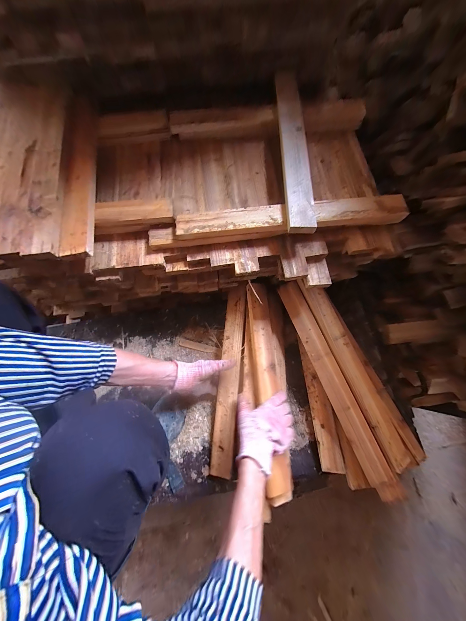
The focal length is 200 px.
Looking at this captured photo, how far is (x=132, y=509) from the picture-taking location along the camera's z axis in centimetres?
18.9

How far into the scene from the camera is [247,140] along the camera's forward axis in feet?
1.699

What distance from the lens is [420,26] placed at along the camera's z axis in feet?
1.636

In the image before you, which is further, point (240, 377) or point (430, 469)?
point (430, 469)

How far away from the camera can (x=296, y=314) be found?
0.510 meters

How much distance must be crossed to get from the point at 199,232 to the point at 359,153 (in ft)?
1.531

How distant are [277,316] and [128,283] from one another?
41.7 centimetres

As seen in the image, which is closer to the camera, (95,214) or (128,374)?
(128,374)

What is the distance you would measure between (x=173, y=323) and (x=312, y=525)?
4.430 feet

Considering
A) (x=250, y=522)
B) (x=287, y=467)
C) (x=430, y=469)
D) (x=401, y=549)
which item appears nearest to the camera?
(x=250, y=522)

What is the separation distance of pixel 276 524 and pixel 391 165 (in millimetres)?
1723

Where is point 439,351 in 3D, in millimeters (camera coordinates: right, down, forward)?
(626, 125, 601)

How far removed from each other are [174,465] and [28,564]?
0.466 m

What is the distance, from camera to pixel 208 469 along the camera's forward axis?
1.648 ft

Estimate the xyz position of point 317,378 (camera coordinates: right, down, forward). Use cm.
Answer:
(22.4, 18.1, 52.8)

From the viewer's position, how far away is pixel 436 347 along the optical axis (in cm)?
60.9

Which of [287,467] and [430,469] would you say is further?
[430,469]

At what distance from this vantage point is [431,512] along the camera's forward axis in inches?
42.33

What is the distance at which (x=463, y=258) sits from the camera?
0.451 metres

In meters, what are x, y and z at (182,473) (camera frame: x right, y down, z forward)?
(-0.128, 0.413, 0.503)

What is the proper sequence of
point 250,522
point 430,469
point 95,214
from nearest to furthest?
1. point 250,522
2. point 95,214
3. point 430,469

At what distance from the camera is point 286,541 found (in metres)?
1.072

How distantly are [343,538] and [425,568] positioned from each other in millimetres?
409
